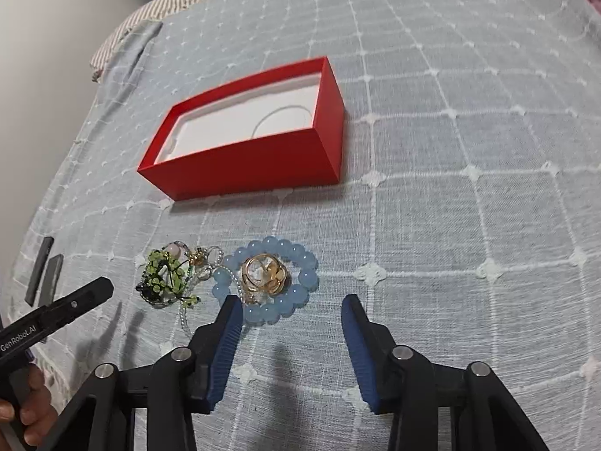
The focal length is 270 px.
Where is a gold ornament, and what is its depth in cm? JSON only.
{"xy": [265, 275], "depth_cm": 17.5}
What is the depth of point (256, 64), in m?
0.35
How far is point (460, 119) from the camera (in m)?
0.18
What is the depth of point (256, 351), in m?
0.15
